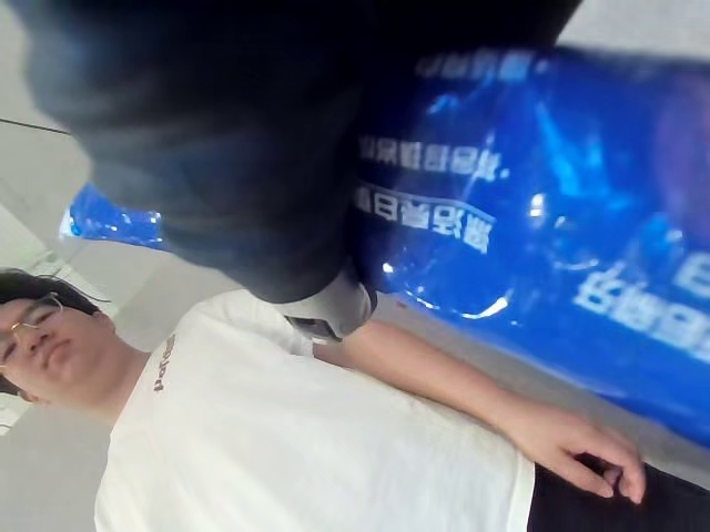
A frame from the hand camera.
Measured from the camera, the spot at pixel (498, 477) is 37.4 cm away.
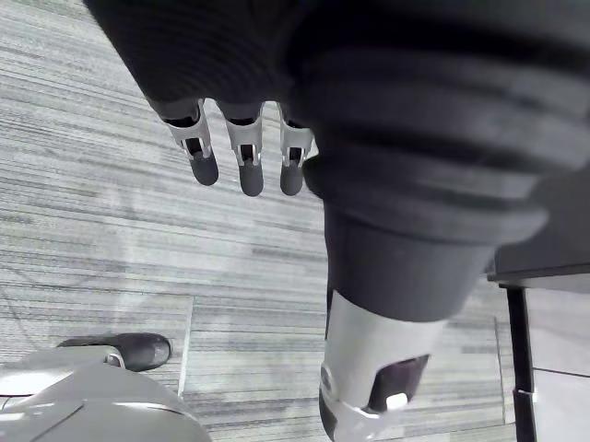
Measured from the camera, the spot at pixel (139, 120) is 61.9 cm away.
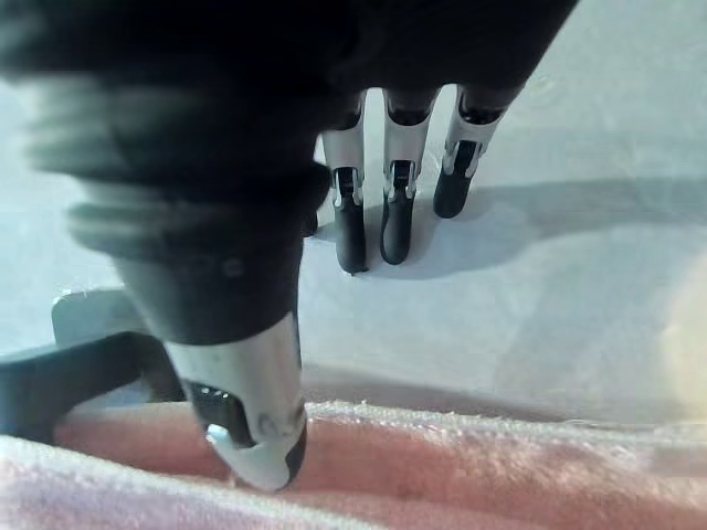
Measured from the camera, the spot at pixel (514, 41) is 6.5 cm away.
